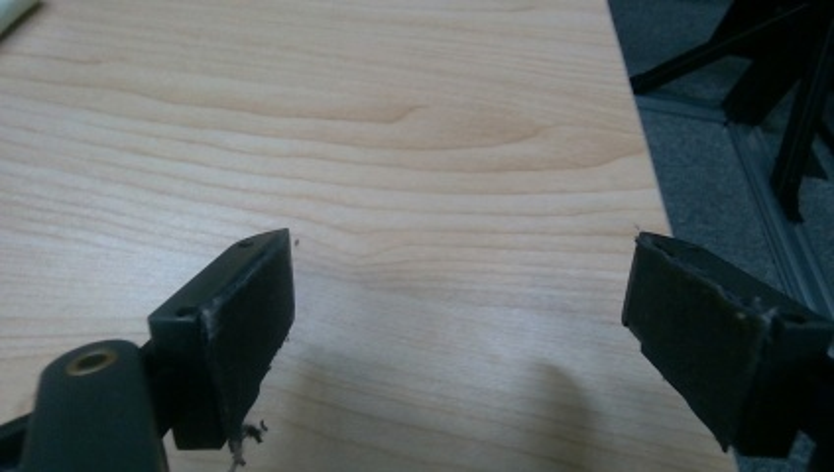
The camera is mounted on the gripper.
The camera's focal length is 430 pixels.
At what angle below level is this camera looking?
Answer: 54 degrees
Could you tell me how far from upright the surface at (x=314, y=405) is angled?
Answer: 90 degrees
